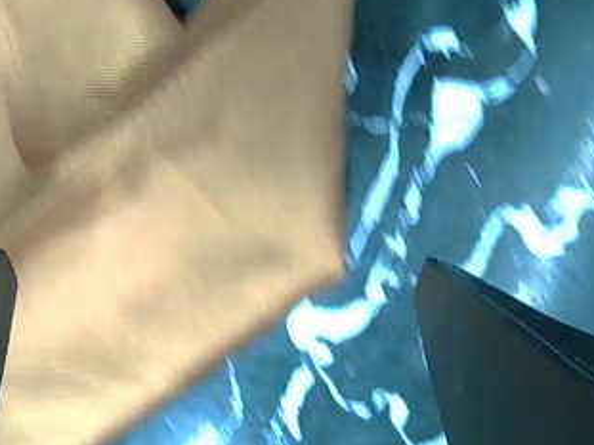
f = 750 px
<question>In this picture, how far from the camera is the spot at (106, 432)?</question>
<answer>approximately 23.3cm</answer>
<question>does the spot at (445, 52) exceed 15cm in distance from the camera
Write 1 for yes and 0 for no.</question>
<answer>1</answer>
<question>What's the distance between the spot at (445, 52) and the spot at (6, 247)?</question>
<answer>approximately 13.0cm</answer>
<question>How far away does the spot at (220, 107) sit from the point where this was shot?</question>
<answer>approximately 18.3cm</answer>
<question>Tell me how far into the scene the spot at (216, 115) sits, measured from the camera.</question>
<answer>approximately 18.3cm</answer>
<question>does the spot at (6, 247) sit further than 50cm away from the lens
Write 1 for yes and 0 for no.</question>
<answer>0</answer>
